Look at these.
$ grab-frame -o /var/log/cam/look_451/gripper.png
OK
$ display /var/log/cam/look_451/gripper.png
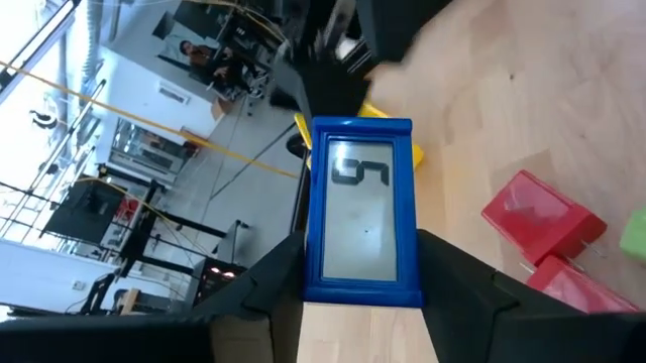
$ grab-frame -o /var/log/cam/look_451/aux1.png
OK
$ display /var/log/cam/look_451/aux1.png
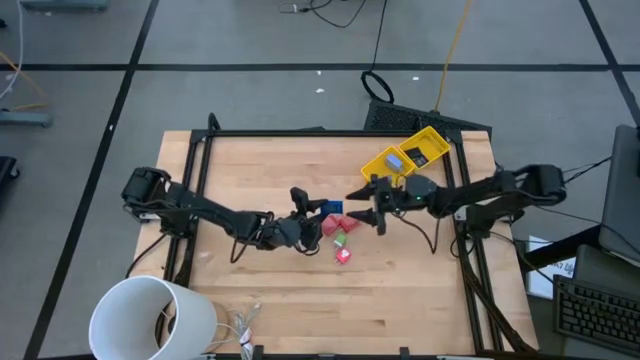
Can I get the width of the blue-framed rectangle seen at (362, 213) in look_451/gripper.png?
3.2 centimetres.

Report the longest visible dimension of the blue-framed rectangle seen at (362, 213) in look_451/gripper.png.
5.7 centimetres.

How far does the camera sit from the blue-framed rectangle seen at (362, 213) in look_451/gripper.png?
9.8 centimetres.

